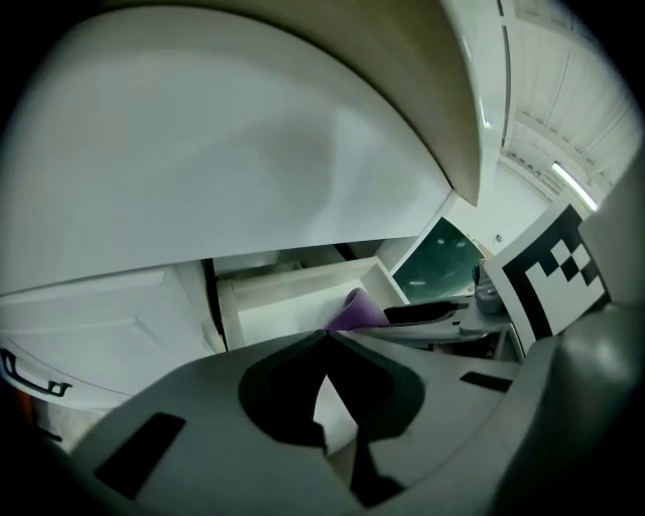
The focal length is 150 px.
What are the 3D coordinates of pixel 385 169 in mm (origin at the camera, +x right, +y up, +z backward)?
(37, 52, -81)

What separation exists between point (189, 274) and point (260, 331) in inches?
4.62

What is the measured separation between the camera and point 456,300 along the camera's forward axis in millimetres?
126

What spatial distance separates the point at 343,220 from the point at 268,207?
50mm

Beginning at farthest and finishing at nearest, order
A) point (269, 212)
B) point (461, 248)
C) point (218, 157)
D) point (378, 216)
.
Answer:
point (461, 248) > point (378, 216) > point (269, 212) > point (218, 157)

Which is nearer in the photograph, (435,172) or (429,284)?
(435,172)

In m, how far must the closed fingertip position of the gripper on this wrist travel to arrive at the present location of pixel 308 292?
0.120

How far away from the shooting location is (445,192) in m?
0.169

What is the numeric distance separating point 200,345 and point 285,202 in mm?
149

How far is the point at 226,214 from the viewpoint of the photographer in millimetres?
52

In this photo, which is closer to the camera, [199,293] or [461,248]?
[199,293]

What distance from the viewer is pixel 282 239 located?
0.080 meters

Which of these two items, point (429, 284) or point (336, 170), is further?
point (429, 284)

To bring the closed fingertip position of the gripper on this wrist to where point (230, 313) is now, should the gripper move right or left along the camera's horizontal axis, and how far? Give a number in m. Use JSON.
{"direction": "left", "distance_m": 0.092}

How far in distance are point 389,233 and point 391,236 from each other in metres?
0.011

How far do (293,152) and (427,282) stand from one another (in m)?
0.944

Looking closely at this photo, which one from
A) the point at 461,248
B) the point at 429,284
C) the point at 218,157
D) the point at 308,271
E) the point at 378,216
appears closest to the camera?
the point at 218,157

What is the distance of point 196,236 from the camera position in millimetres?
50

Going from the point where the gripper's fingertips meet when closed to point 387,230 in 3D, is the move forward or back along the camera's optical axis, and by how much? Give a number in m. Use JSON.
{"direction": "forward", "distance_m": 0.035}

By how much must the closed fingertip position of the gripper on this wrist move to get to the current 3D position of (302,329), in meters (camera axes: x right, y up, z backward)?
(-0.038, -0.046, -0.085)

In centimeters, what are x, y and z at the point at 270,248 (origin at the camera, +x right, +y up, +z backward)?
(-2.9, 0.4, -8.0)

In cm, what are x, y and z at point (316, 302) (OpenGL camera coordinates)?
(-1.2, -7.2, -22.9)

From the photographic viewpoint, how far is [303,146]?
4.9cm

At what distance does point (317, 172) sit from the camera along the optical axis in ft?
0.201

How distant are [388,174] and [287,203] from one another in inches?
2.64

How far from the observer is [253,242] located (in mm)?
70

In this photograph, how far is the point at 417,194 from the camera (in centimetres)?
12.5
